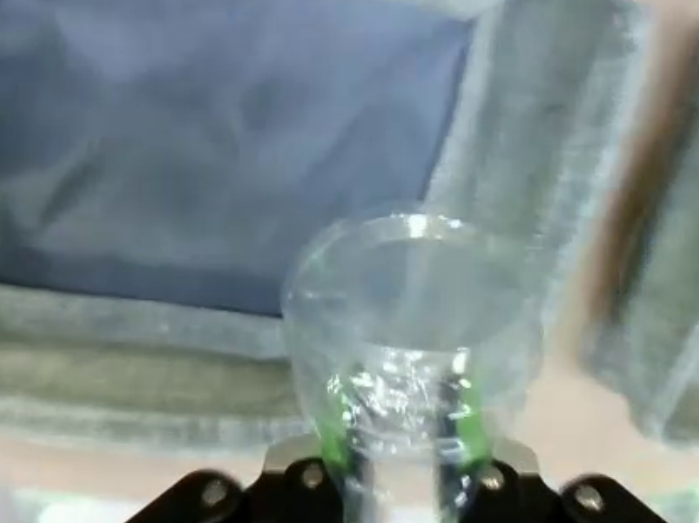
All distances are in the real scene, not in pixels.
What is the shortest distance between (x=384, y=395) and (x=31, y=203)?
0.207 meters

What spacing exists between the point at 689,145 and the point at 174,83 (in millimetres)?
248

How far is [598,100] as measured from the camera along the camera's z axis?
20.6 cm

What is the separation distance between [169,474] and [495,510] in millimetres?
278

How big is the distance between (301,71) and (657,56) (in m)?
0.183

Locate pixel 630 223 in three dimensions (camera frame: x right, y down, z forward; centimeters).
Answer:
(15.5, -2.1, 31.4)

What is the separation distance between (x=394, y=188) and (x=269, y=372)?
0.104m

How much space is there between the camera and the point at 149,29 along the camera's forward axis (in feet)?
0.746

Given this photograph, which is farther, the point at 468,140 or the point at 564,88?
the point at 468,140

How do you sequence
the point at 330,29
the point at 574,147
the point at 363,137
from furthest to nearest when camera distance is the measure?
the point at 363,137 → the point at 330,29 → the point at 574,147

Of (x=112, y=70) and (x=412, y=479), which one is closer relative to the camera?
(x=412, y=479)

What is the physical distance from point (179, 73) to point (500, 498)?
0.204 m

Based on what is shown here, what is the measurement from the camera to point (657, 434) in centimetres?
27.9

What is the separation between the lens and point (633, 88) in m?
0.196

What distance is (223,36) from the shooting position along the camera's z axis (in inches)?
9.23

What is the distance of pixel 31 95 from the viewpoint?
22.8 cm

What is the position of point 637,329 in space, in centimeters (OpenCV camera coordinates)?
(15.1, 3.6, 29.8)

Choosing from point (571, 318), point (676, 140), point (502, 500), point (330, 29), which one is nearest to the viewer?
point (502, 500)

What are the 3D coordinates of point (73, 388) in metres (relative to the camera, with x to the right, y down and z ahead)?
(-0.120, 0.055, 0.244)

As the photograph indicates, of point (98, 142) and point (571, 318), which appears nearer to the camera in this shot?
point (98, 142)

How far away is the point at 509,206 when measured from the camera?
256 mm

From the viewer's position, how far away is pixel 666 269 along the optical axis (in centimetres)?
28.1

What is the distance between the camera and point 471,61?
0.834ft
